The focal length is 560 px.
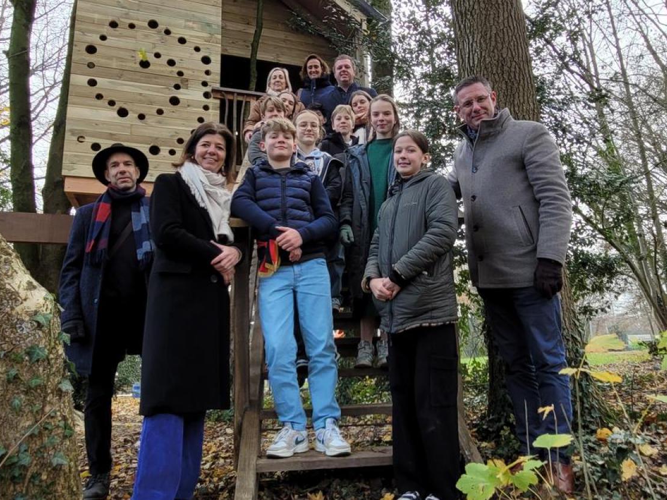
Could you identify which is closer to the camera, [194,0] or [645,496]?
[645,496]

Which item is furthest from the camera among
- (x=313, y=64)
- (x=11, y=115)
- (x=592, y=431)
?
(x=11, y=115)

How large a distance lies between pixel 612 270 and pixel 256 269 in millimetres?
4046

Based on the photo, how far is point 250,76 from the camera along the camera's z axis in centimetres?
815

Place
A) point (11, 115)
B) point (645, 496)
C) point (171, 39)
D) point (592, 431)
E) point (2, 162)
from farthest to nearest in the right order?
point (2, 162)
point (11, 115)
point (171, 39)
point (592, 431)
point (645, 496)

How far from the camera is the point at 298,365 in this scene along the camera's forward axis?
10.8 feet

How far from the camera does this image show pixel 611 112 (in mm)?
7022

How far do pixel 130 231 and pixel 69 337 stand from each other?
3.16 ft

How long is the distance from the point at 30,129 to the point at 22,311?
7.05m

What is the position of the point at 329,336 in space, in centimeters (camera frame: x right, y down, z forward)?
(-2, 47, 301)

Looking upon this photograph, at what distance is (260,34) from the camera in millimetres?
8493

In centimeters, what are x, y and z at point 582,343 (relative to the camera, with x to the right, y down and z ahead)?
(171, 64, 380)

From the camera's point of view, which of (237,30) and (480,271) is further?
(237,30)

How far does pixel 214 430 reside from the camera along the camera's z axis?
588 centimetres

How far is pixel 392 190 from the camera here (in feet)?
10.5

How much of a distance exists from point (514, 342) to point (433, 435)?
645mm

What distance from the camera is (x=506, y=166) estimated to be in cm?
293

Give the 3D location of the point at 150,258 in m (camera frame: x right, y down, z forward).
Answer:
(-1.04, 0.05, 3.17)

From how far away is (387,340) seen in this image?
324 centimetres

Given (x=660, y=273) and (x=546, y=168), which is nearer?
(x=546, y=168)

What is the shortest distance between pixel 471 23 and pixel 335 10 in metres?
4.52

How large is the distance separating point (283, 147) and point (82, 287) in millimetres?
1392

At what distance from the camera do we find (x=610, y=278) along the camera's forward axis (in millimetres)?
6181
